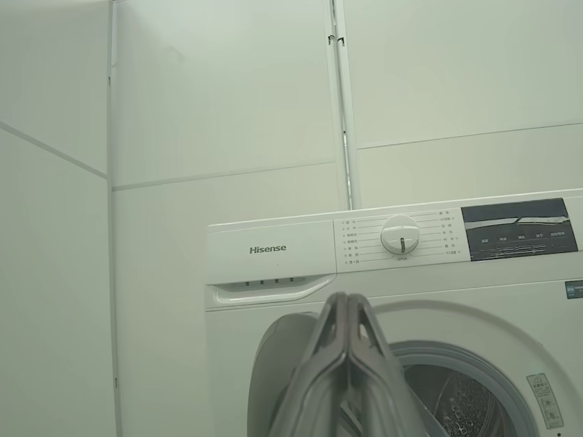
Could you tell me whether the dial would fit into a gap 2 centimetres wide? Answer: no
